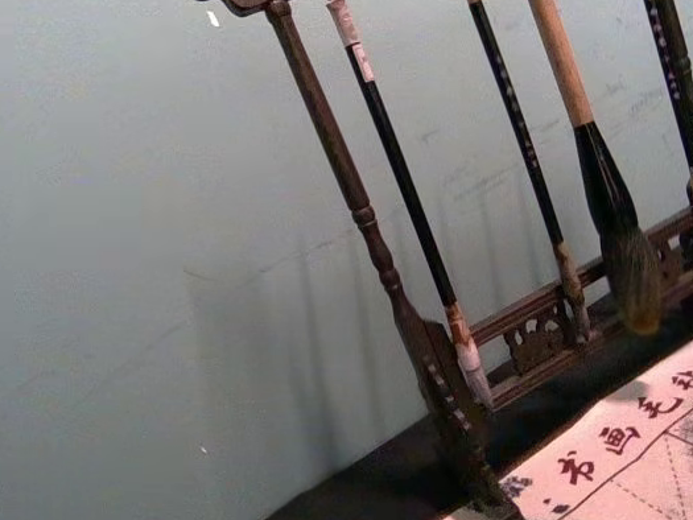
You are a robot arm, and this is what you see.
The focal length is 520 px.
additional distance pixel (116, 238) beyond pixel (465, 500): 2.9 inches.
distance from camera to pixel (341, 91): 14.7 inches.
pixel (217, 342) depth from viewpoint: 15.1 inches.
